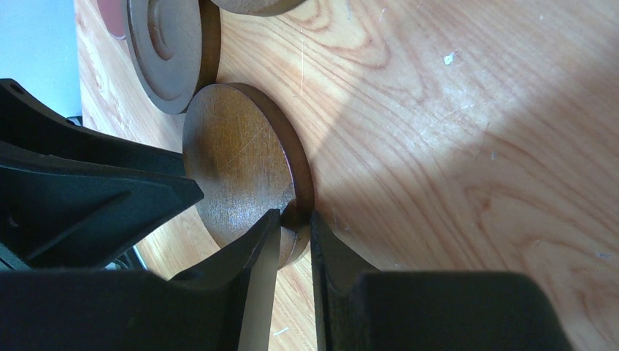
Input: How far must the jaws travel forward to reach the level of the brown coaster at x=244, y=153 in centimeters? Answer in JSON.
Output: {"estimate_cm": 3.1}
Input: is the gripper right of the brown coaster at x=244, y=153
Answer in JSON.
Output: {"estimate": true}
